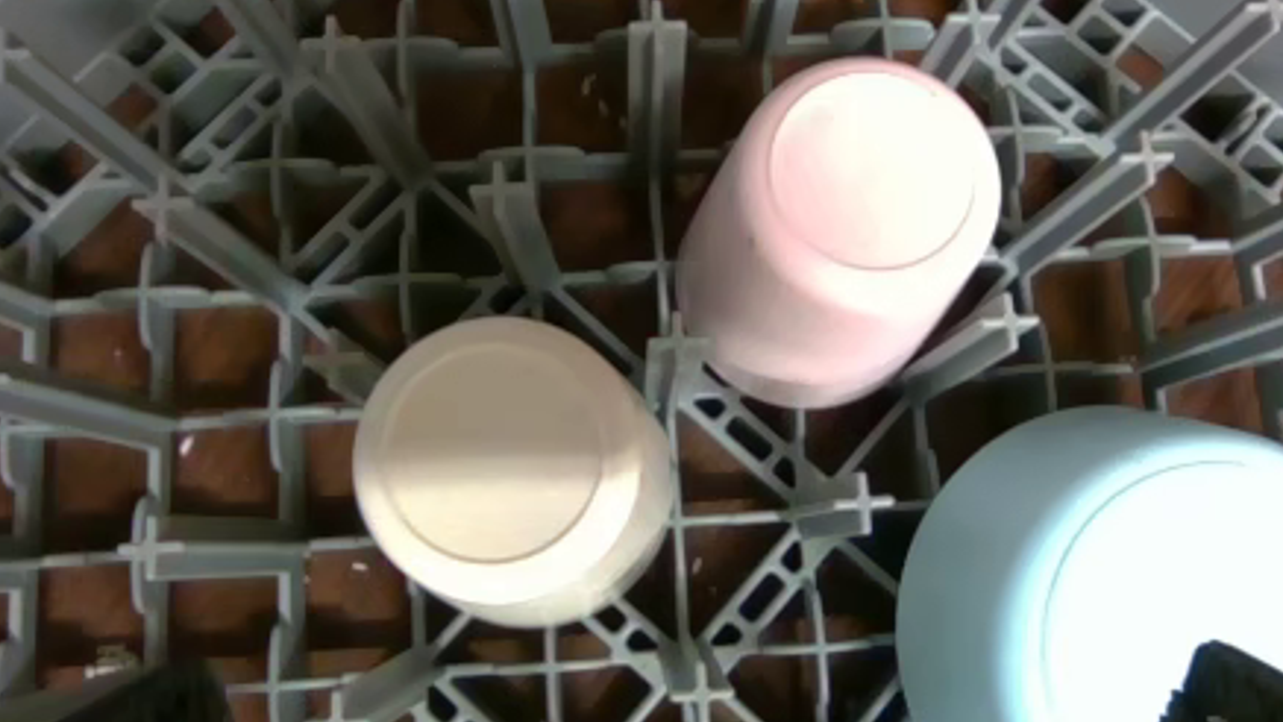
(1) What's the actual width across the pale pink cup at (847, 218)? Measure in cm. Answer in a sentence.
Solution: To fit around the pale pink cup at (847, 218), the fingers should spread 5.7 centimeters.
(2) What distance separates the pale pink cup at (847, 218) from the camera? Measure in cm. Answer in a sentence.
Solution: The distance from the camera to the pale pink cup at (847, 218) comes out to 20.1 centimeters.
(3) Please determine how far apart the pale pink cup at (847, 218) and the white cup at (512, 473) are. Measure in cm. Answer in a sentence.
Solution: The real-world distance between the pale pink cup at (847, 218) and the white cup at (512, 473) is approximately 8.7 centimeters.
